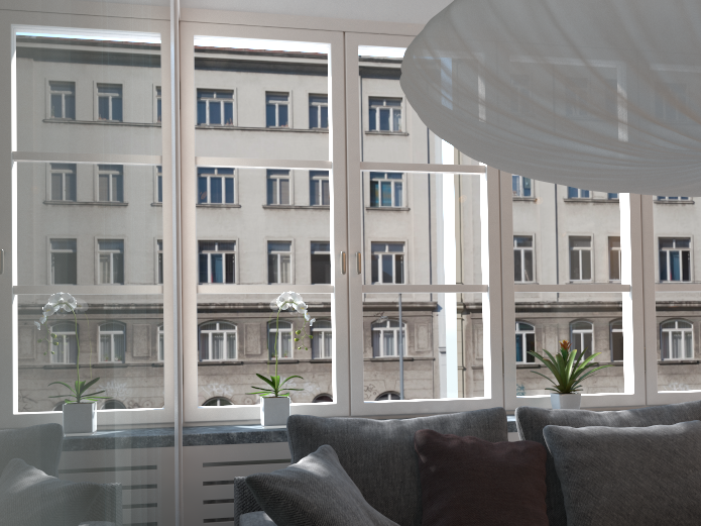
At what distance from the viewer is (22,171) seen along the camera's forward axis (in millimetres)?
428

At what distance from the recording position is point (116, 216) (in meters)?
0.90

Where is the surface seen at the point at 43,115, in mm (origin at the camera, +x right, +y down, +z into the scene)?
(-162, -77, 490)

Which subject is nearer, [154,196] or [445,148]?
[154,196]

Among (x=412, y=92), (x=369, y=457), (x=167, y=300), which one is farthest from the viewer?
(x=369, y=457)

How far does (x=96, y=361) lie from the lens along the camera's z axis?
71 centimetres

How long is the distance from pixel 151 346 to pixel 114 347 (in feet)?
2.18

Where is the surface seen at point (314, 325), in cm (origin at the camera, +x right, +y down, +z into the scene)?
(-238, 416, 5921)

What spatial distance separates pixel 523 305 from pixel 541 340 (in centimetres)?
239

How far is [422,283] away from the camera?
57.8 m

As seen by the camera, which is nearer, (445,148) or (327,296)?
(445,148)

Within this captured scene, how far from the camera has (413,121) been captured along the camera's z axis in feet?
193

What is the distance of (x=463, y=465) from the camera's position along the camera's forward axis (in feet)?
9.90

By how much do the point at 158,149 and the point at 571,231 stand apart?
52.9m

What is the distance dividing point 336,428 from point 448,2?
200cm

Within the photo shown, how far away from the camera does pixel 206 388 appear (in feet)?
196

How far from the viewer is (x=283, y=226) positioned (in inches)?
2372

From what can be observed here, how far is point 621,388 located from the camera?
50.6 meters

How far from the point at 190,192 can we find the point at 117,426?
293 cm

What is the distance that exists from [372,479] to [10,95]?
9.07 ft

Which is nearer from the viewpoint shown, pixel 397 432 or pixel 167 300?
pixel 167 300

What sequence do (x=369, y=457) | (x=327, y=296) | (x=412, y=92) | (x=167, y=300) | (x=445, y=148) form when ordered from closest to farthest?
(x=412, y=92) → (x=167, y=300) → (x=369, y=457) → (x=445, y=148) → (x=327, y=296)

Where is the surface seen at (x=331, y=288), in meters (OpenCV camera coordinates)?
(-0.08, 0.11, 3.81)
